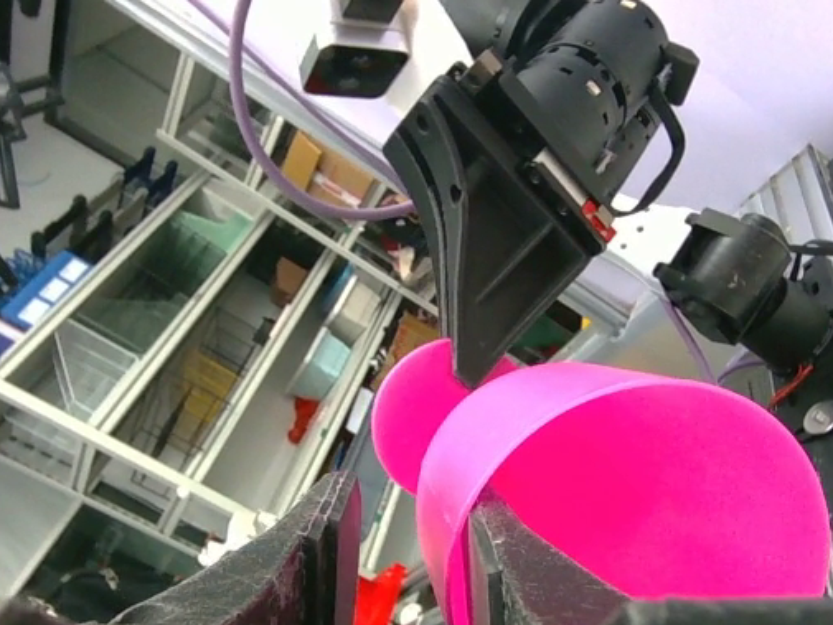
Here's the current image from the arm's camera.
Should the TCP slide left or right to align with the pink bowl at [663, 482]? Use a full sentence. Compared with the jaws, the pink bowl at [663, 482] is off to the right.
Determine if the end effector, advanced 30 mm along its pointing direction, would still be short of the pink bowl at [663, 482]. no
